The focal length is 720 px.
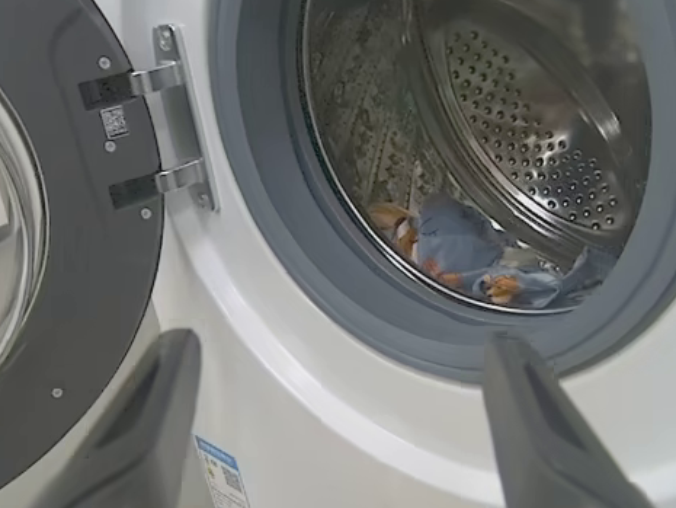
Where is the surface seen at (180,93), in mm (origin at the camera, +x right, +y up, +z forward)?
(-118, 118, 537)

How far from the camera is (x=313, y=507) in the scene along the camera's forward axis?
0.623 meters

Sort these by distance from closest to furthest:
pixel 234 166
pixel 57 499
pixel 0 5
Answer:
pixel 57 499, pixel 0 5, pixel 234 166

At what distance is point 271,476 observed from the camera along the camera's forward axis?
2.135 feet

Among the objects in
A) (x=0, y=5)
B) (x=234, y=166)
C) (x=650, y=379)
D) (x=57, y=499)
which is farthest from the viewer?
(x=234, y=166)

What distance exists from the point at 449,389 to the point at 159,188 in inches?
10.35

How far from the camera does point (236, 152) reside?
52.9 cm

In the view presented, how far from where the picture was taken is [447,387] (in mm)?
483

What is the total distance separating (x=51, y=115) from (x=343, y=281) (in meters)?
0.232

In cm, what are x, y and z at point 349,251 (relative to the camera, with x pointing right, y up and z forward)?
(0.8, 0.1, 56.2)

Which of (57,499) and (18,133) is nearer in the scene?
(57,499)

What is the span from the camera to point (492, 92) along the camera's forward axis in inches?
30.88

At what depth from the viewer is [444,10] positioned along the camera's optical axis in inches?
30.86

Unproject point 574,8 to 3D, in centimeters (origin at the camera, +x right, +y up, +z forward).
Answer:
(22.0, 22.8, 68.8)

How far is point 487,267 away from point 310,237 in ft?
0.599

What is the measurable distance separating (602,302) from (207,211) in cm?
32.5

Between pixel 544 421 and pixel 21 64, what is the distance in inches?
18.45

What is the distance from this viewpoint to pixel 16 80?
467 millimetres

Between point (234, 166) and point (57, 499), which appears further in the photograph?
point (234, 166)

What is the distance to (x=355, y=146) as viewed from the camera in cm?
71.3

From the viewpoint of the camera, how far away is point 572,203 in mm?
757

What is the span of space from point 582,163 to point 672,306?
15.87 inches
